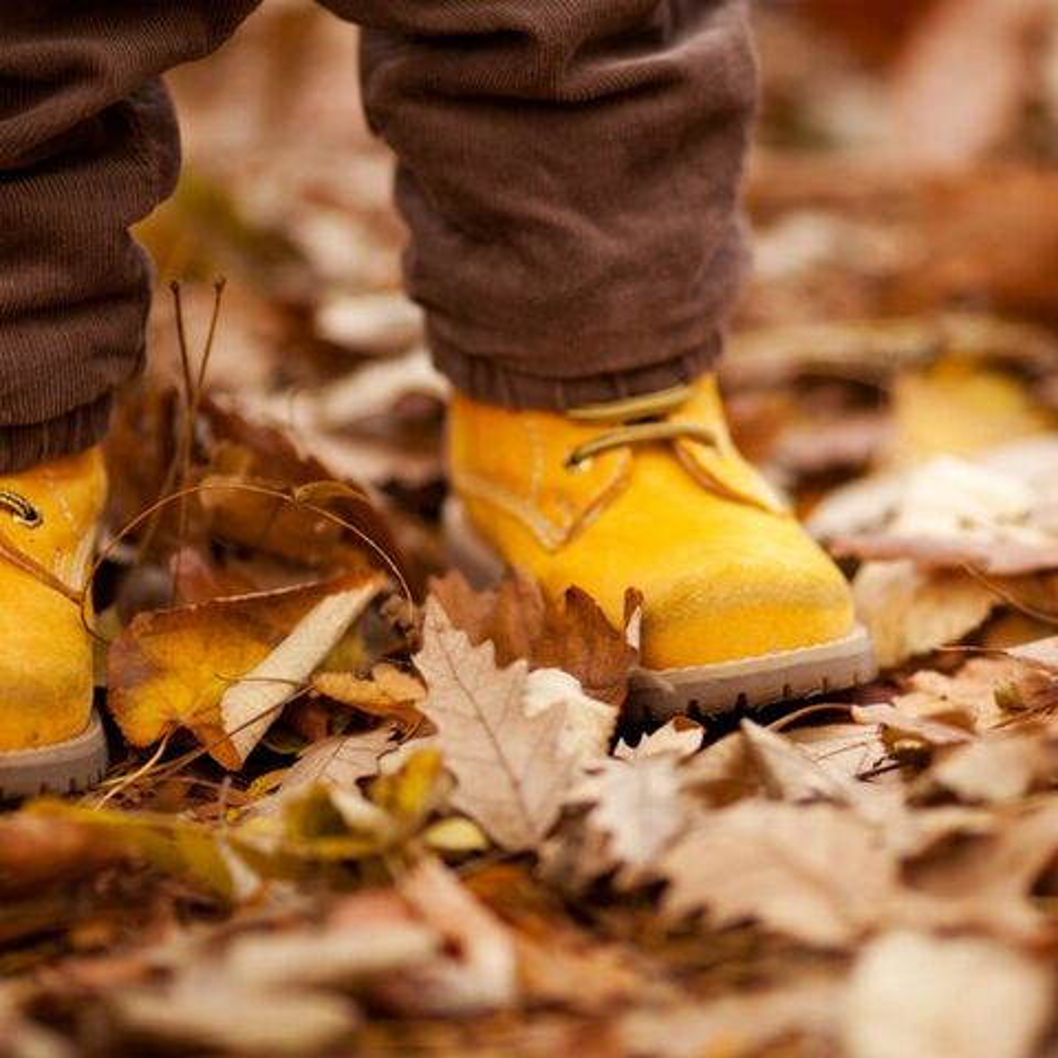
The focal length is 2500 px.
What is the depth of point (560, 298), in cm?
73.2
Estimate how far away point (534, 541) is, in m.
0.757
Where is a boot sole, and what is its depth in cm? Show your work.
Position in the image: (699, 677)
Endpoints: (448, 558), (867, 682)
Apparent size = √((867 − 448)² + (682 − 558)²) = 437 px
Physical size ≈ 12.3 cm
Depth = focal length × physical size ÷ apparent size = 2500 × 12.3 ÷ 437 = 70.4 cm
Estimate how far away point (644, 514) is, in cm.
73.9
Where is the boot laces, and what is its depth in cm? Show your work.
Position in the image: (640, 439)
Endpoints: (569, 452), (713, 430)
Apparent size = √((713 − 569)² + (452 − 430)²) = 146 px
Physical size ≈ 4.3 cm
Depth = focal length × physical size ÷ apparent size = 2500 × 4.3 ÷ 146 = 73.6 cm
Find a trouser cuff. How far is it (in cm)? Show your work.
Position in the image: (569, 389)
Endpoints: (452, 382), (713, 366)
Apparent size = √((713 − 452)² + (382 − 366)²) = 261 px
Physical size ≈ 7.9 cm
Depth = focal length × physical size ÷ apparent size = 2500 × 7.9 ÷ 261 = 75.7 cm
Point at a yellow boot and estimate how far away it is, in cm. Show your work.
Position in the image: (657, 545)
Endpoints: (450, 413), (865, 677)
Apparent size = √((865 − 450)² + (677 − 413)²) = 492 px
Physical size ≈ 14.5 cm
Depth = focal length × physical size ÷ apparent size = 2500 × 14.5 ÷ 492 = 73.7 cm
